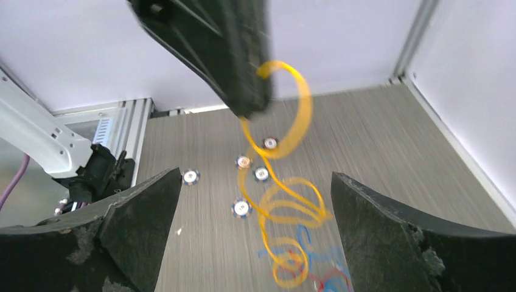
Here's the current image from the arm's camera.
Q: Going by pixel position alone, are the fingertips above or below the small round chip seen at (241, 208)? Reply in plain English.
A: The fingertips appear above the small round chip seen at (241, 208) in the photo.
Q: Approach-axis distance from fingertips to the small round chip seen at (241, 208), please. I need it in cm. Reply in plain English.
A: In the pointing direction, the distance still to close between the jaws and the small round chip seen at (241, 208) is 15.5 cm.
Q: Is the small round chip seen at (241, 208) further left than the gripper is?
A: Yep.
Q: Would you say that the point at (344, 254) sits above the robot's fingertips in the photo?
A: Nope.
